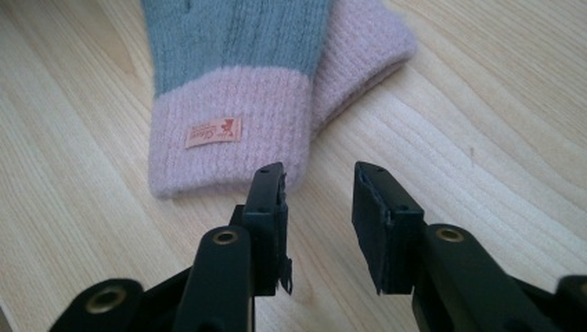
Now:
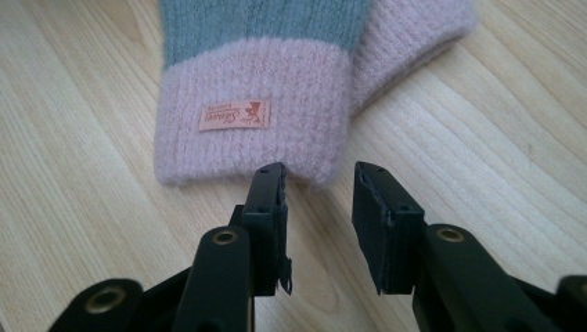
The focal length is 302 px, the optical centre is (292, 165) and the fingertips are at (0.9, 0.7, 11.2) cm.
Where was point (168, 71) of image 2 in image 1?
[159, 99]
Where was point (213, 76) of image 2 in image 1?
[196, 101]
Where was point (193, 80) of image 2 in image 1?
[180, 106]
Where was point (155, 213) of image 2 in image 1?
[150, 223]
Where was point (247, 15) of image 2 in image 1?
[222, 49]
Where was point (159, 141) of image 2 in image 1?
[152, 160]
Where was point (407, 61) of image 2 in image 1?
[361, 81]
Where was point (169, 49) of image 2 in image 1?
[159, 80]
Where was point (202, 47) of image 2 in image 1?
[188, 77]
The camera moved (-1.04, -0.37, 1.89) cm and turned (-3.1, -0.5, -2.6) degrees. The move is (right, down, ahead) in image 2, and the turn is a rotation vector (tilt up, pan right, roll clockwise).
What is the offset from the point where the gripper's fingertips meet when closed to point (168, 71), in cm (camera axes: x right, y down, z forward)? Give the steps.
Match in image 1: (159, 99)
Lens distortion: small
Corrected for the turn = (159, 99) rotated by (3.1, 0.5, 2.6) degrees = (164, 76)
Parallax in y = 76 - 71 = 5 px, too small to triangulate
Depth by eye: about 13.1 cm
Right of the camera = (x - centre x) * depth / focal length = (168 - 292) * 13.1 / 302 = -5.4 cm
Down from the camera = (y - centre y) * depth / focal length = (71 - 165) * 13.1 / 302 = -4.1 cm
Offset = (right, down, depth) - fingertips = (-5.4, -4.1, 13.1) - (0.9, 0.7, 11.2) = (-6.3, -4.8, 1.9) cm
Between the fingers? no
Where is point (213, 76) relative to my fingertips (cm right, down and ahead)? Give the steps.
Match in image 1: (196, 101)
Lens distortion: small, but the parallax is too slight for a reliable depth
Depth by eye: about 12.0 cm
Right of the camera = (x - centre x) * depth / focal length = (213 - 292) * 12.0 / 302 = -3.1 cm
Down from the camera = (y - centre y) * depth / focal length = (76 - 165) * 12.0 / 302 = -3.5 cm
Offset = (right, down, depth) - fingertips = (-3.1, -3.5, 12.0) - (0.9, 0.7, 11.2) = (-4.0, -4.2, 0.8) cm
Between the fingers? no
